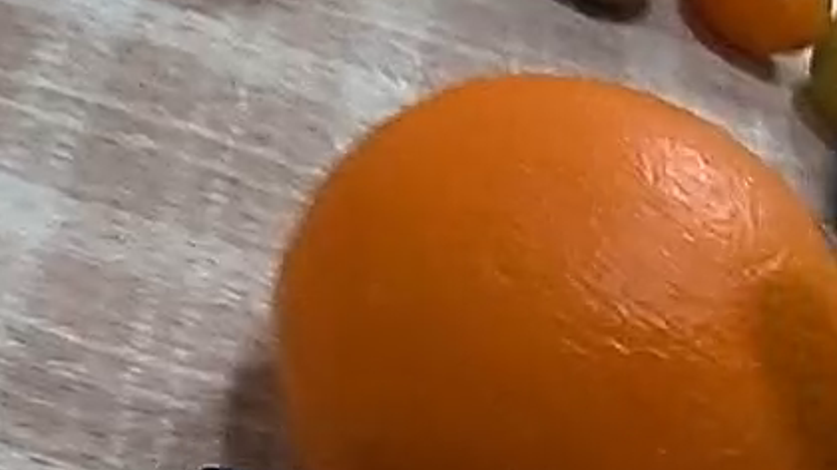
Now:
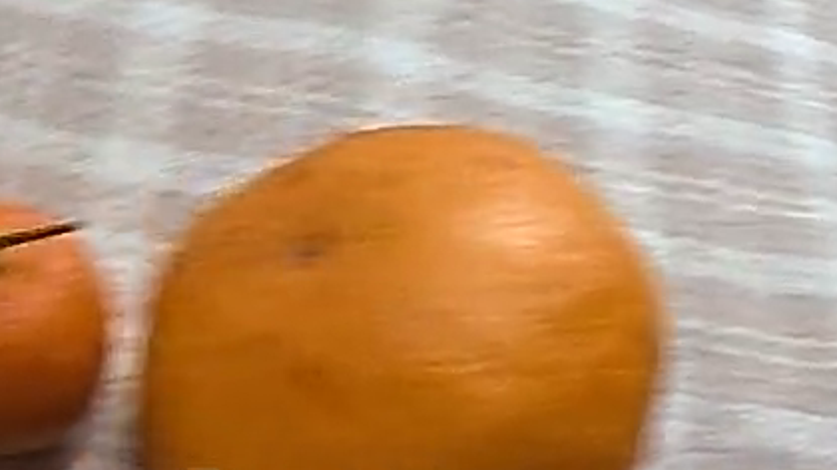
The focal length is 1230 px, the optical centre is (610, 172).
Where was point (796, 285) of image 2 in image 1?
out of view
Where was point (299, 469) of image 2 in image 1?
out of view
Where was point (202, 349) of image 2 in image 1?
out of view
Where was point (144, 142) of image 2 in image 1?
out of view
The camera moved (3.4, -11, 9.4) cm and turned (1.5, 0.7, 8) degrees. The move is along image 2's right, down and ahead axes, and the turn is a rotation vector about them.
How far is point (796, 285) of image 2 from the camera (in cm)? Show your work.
In image 1: out of view, so can't triangulate
Depth: about 24.8 cm
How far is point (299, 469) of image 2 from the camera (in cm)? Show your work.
In image 1: out of view, so can't triangulate
Depth: about 13.7 cm
